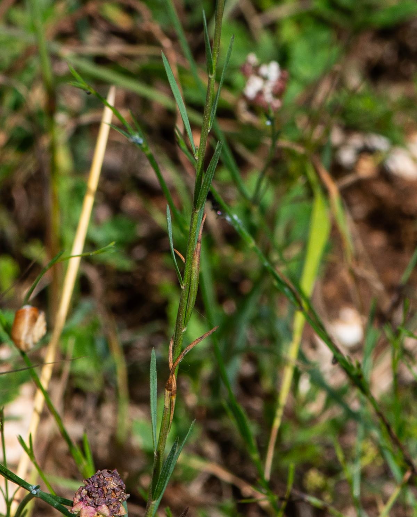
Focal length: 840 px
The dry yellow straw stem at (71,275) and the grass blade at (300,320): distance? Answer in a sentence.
It comes to 6.0 centimetres.

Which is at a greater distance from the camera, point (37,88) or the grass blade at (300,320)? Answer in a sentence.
Point (37,88) is the farther one.

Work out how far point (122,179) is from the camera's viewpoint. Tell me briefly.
Approximately 30.3 centimetres.

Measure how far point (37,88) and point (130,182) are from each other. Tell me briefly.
4.9 centimetres

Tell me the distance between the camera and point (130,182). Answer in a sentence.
It's roughly 30.7 centimetres from the lens.

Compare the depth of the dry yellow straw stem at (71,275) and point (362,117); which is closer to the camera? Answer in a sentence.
The dry yellow straw stem at (71,275) is the nearer one.

